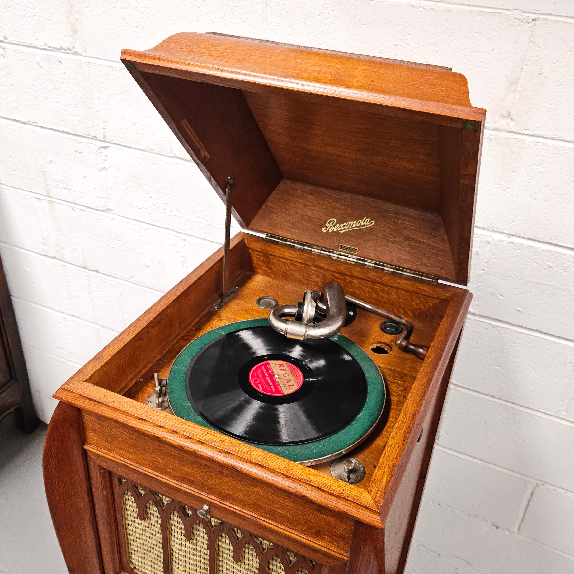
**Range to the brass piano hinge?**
Its depth is about 1.34 metres.

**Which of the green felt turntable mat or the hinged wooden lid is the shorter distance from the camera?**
The green felt turntable mat is nearer.

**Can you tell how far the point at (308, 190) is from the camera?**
Somewhere near 1.38 metres.

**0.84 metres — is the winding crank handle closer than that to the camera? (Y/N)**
N.

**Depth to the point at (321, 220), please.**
Close to 1.36 metres.

